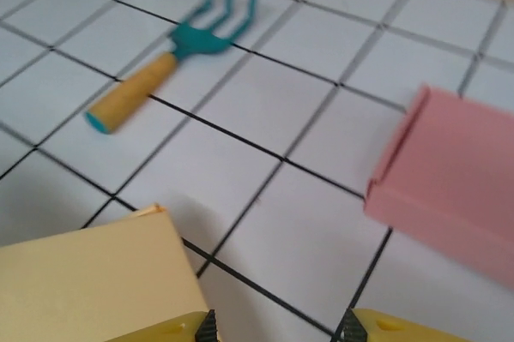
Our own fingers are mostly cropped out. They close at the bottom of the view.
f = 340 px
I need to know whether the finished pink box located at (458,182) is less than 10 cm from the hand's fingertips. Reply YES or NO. NO
